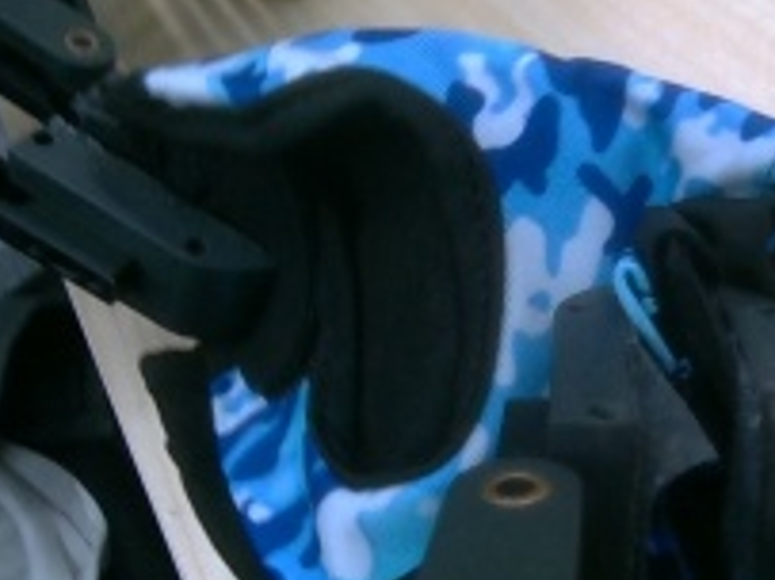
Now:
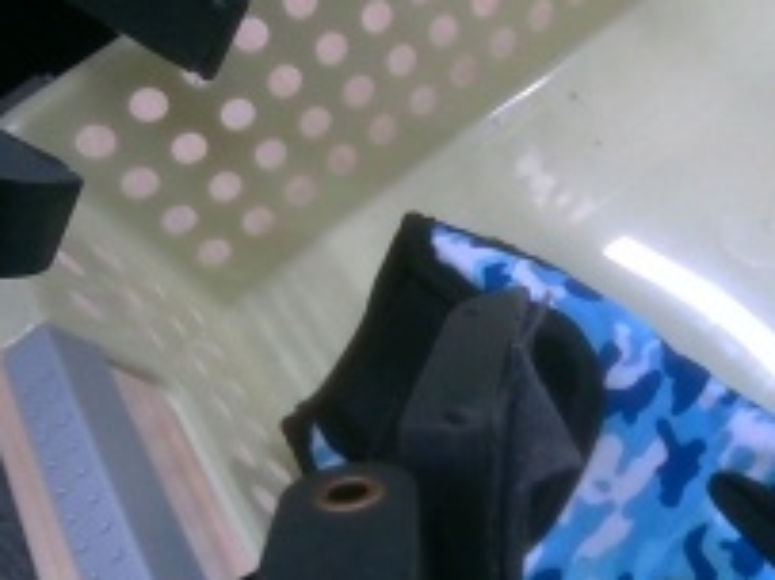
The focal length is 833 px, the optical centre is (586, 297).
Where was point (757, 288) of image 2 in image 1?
out of view
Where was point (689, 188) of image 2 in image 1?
out of view
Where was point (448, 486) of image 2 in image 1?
on the gripper
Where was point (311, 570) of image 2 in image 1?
on the gripper
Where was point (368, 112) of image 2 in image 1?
out of view
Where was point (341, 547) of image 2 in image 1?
on the gripper
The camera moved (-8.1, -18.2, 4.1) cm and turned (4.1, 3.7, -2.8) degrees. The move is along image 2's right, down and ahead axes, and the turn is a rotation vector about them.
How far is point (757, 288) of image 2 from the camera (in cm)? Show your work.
In image 1: out of view, so can't triangulate
Depth by eye ~ 21.5 cm
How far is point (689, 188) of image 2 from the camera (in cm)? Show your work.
In image 1: out of view, so can't triangulate
Depth by eye ~ 23.5 cm
